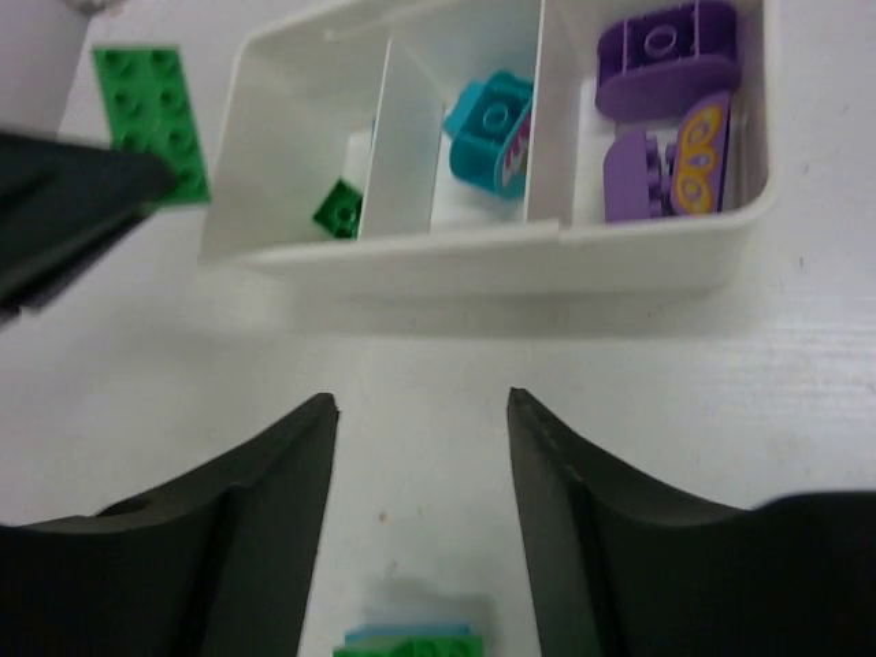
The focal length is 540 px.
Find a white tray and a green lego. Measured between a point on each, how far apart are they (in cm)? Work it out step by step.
White tray: pixel (393, 62), depth: about 28.6 cm
Green lego: pixel (151, 117), depth: about 21.0 cm
Difference in the image plane: about 10.6 cm
Depth difference = 28.6 - 21.0 = 7.6 cm
Straight-line distance = sqrt(difference in the image plane^2 + depth difference^2) = sqrt(10.6^2 + 7.6^2) = 13.0 cm
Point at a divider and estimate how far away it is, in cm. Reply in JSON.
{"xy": [400, 188], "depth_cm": 29.3}
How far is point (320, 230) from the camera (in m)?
0.35
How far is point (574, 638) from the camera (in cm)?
8.0
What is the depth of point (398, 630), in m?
0.27
